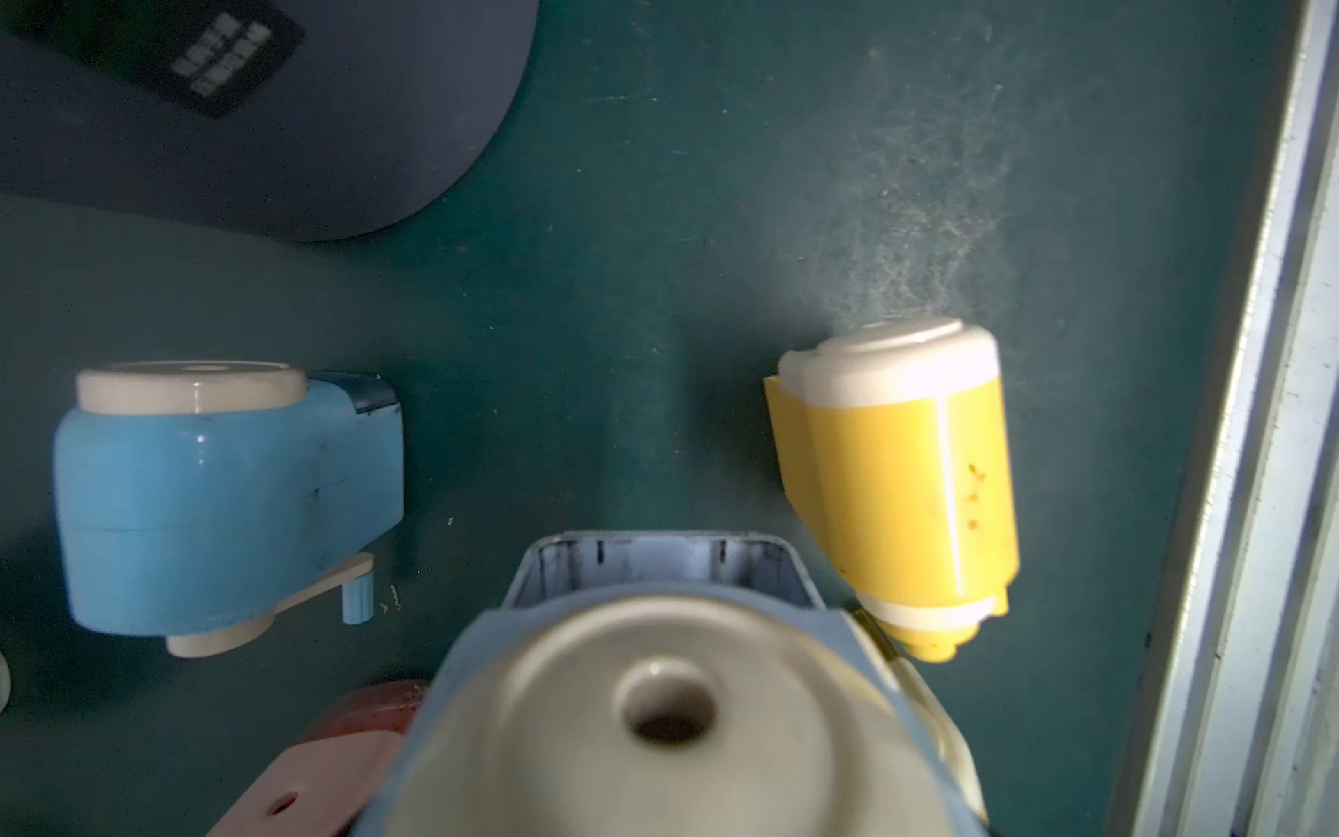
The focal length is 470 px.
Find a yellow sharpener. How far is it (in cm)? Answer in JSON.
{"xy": [886, 405], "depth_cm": 10.8}
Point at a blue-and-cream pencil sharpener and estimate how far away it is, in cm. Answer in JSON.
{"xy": [230, 472], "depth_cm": 12.6}
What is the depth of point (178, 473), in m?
0.120
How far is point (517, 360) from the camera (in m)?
0.192
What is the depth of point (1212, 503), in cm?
18.9
